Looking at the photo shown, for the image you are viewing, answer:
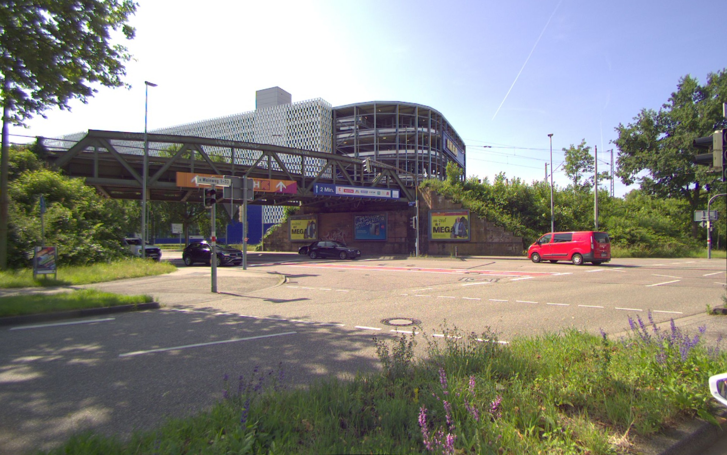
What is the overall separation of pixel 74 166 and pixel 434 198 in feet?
93.6

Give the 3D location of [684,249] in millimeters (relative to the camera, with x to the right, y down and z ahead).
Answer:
(30349, 1744, 35514)

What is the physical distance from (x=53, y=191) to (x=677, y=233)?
54.3 m

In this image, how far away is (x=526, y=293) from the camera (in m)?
10.2

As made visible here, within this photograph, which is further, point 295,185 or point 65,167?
point 295,185

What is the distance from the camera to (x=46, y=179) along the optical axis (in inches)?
783

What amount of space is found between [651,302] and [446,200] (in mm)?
27323

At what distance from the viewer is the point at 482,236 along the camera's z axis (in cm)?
3426

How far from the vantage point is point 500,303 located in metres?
8.73

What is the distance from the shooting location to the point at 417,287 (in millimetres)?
11920

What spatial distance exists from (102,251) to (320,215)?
24.5m

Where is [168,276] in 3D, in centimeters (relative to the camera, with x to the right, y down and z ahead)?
(-744, 166, 1400)

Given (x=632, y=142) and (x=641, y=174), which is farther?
(x=632, y=142)

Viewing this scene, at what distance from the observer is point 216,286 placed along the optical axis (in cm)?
1235

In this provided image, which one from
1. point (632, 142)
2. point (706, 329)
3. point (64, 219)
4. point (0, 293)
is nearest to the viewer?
point (706, 329)

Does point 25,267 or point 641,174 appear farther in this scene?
point 641,174

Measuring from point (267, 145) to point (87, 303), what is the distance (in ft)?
78.3

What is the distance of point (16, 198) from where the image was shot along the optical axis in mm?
18797

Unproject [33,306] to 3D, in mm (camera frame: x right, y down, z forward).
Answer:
(-6843, 1495, 7654)

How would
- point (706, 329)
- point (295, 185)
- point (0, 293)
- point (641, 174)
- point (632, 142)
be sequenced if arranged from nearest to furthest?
point (706, 329) → point (0, 293) → point (295, 185) → point (641, 174) → point (632, 142)

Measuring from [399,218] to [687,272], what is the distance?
24.4m

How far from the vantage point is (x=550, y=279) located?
13614 mm

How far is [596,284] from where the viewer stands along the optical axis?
12.1m
